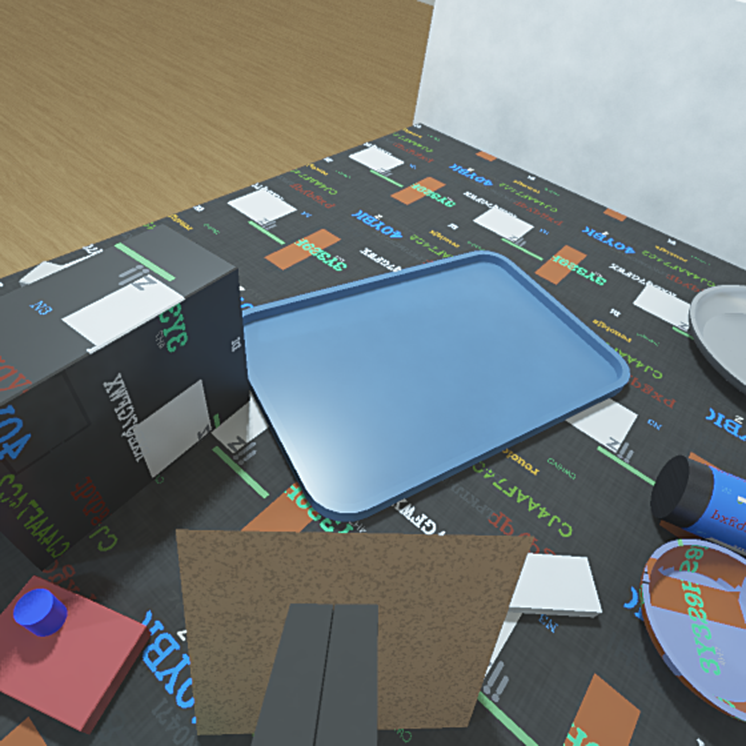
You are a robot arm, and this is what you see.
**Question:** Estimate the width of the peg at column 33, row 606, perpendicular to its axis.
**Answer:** 1.5 centimeters

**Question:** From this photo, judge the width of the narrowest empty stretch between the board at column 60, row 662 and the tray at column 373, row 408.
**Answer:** 10.4 centimeters

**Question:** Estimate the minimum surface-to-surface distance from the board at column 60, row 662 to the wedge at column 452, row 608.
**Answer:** 3.0 centimeters

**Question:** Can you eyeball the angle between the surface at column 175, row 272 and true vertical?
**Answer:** 90°

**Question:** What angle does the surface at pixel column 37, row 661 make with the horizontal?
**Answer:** 0°

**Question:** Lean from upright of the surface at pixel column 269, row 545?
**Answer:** 21°

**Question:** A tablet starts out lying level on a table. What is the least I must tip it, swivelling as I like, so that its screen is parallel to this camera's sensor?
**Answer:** 43°

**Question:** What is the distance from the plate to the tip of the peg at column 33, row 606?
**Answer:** 1.9 centimeters

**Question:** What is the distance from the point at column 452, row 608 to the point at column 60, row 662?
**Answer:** 18.0 centimeters

